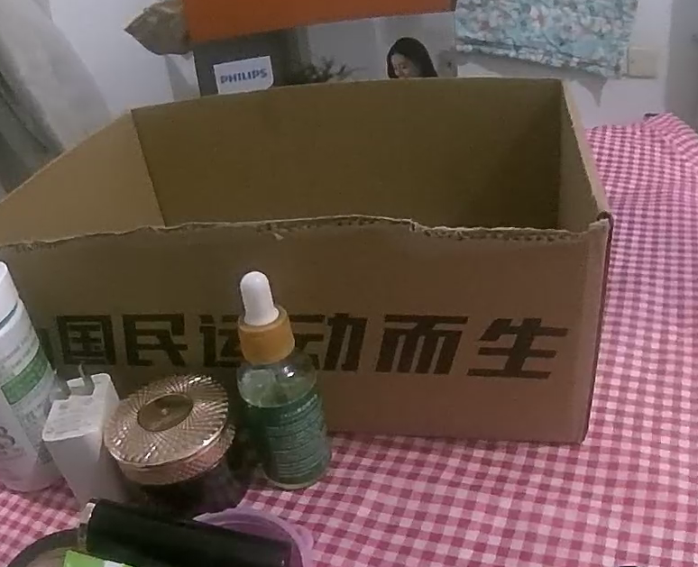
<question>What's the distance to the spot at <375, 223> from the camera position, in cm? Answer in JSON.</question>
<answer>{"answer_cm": 24.0}</answer>
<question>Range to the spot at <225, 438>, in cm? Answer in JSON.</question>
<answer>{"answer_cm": 26.3}</answer>
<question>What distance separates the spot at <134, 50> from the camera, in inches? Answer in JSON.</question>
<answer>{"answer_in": 60.3}</answer>
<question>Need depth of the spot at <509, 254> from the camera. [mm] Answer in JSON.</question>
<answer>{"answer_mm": 235}</answer>
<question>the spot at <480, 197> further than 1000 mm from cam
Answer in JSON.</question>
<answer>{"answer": false}</answer>
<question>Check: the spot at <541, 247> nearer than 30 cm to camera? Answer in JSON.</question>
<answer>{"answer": true}</answer>
